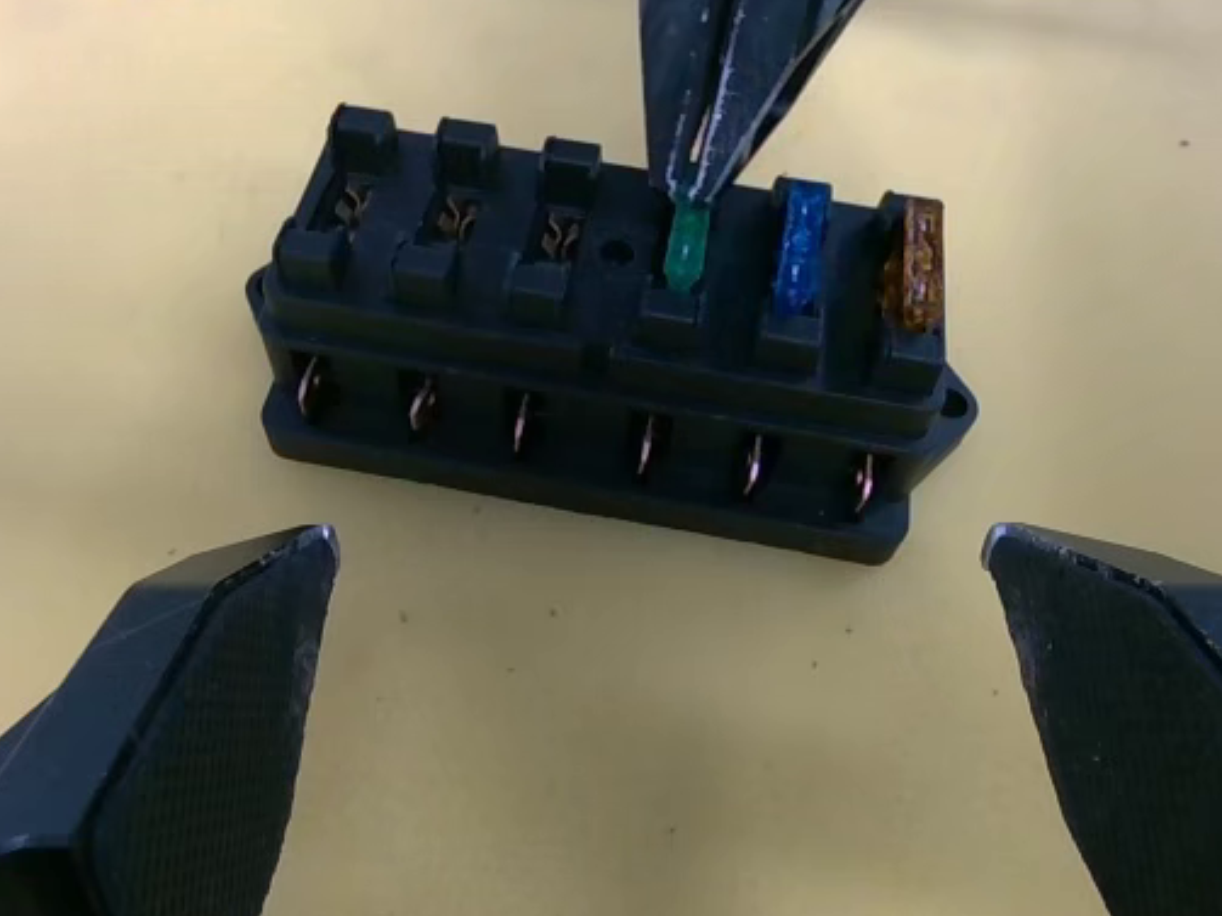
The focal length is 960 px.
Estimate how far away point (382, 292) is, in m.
0.127
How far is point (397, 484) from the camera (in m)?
0.143
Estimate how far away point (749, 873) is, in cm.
11.5
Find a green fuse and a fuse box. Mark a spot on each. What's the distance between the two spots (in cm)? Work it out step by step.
Green fuse: pixel (688, 249), depth: about 12.0 cm
Fuse box: pixel (598, 365), depth: about 12.7 cm
Difference across the image: about 1.8 cm
Depth difference = 12.7 - 12.0 = 0.7 cm
Distance = sqrt(difference across the image^2 + depth difference^2) = sqrt(1.8^2 + 0.7^2) = 1.9 cm
